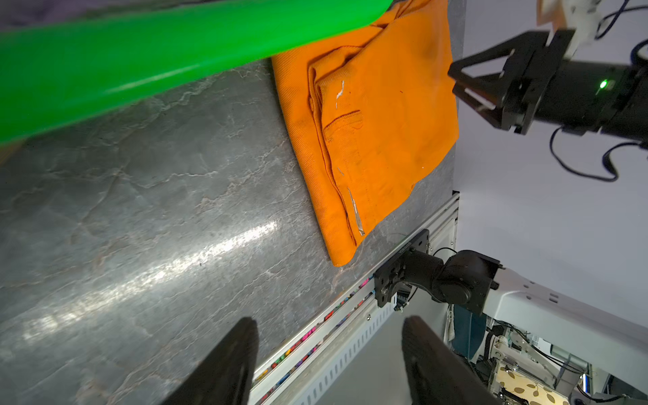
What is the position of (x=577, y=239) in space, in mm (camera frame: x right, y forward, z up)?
(538, 482, -80)

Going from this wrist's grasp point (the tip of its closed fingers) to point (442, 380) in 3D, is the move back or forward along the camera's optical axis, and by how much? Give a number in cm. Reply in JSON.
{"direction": "back", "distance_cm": 3.5}

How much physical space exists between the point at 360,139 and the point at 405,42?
14.0 centimetres

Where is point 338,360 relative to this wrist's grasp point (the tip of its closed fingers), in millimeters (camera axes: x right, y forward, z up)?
(21, 252, -181)

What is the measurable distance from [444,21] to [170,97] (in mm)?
413

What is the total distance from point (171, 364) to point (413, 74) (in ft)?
1.333

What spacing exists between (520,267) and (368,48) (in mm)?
634

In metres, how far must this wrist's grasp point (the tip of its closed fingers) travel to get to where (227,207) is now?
0.135

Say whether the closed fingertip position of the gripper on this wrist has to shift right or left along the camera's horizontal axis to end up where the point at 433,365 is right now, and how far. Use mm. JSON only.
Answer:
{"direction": "right", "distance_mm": 31}

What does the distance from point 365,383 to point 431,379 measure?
0.452 metres

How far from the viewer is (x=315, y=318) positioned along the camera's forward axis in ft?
0.973

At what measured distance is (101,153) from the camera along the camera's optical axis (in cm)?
13.5

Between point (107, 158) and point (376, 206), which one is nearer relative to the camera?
point (107, 158)

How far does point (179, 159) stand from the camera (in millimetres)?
163

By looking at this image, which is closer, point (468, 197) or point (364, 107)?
point (364, 107)

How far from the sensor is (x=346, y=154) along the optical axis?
261 mm

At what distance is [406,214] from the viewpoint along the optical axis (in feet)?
1.399

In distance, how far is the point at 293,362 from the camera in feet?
0.923

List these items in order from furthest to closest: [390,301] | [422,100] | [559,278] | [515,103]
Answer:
1. [559,278]
2. [390,301]
3. [422,100]
4. [515,103]

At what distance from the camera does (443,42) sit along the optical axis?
0.362m

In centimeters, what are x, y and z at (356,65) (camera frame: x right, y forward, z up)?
(3.4, 24.3, 13.4)

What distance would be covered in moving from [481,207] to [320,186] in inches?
21.56

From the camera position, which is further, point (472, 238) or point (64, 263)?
point (472, 238)

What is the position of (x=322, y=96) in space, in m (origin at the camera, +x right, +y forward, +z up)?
(-0.003, 0.218, 0.093)

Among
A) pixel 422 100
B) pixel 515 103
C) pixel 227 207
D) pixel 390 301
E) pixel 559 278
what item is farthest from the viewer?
pixel 559 278

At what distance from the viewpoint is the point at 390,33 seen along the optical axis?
270mm

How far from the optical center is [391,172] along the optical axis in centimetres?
32.7
